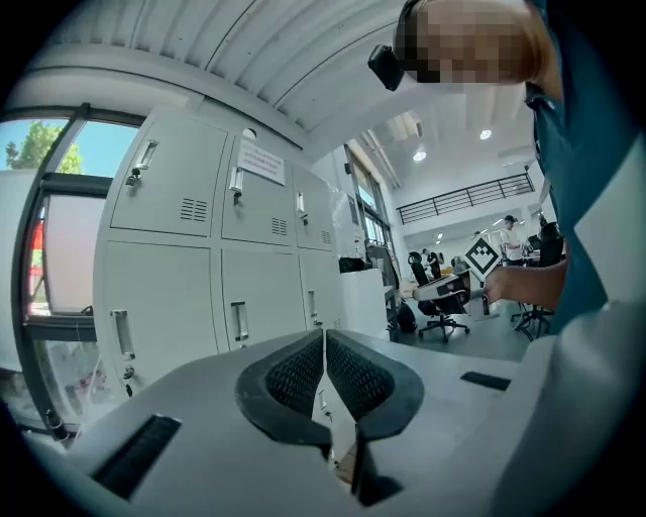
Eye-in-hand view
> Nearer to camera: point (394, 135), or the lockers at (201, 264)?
lockers at (201, 264)
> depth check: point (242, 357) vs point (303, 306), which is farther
point (303, 306)
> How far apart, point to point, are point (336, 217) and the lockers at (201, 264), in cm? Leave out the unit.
83.8
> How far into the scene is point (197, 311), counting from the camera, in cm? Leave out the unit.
31.0
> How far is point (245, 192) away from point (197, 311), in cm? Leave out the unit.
40.8
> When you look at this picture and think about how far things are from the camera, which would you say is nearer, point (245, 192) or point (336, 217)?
point (245, 192)
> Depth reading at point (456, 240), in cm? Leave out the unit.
500.1
